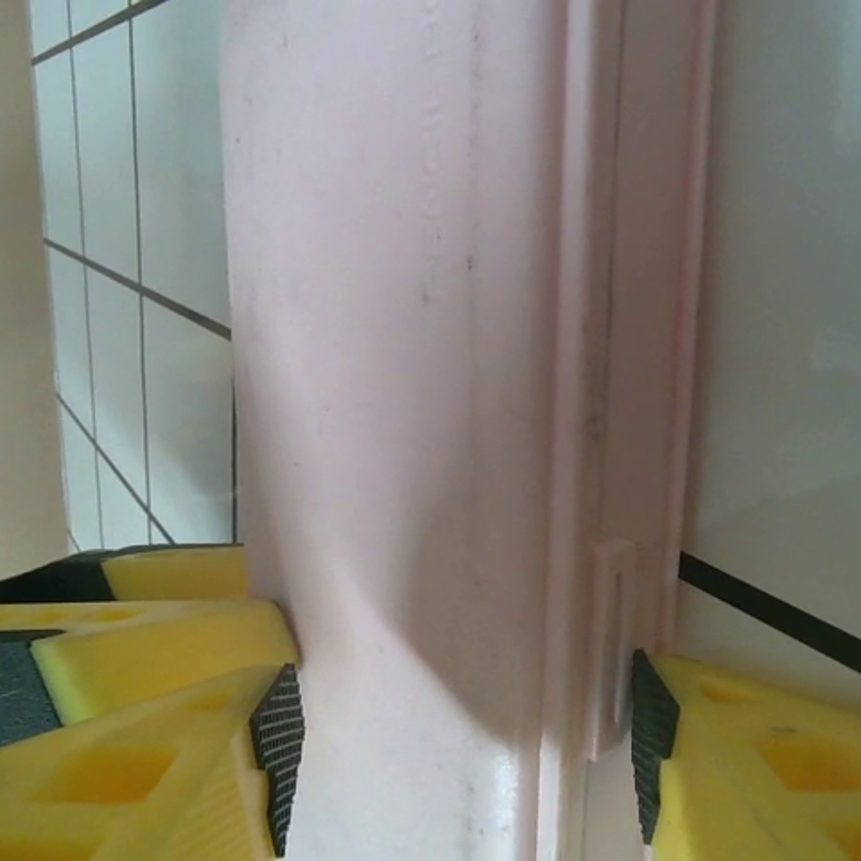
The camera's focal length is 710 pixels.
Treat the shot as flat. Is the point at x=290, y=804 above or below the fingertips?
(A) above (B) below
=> B
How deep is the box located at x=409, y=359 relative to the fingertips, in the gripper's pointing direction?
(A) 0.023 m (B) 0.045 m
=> A
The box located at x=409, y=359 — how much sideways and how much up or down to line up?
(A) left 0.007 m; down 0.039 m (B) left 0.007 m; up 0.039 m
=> B
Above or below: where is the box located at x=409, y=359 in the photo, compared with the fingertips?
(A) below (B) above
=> B
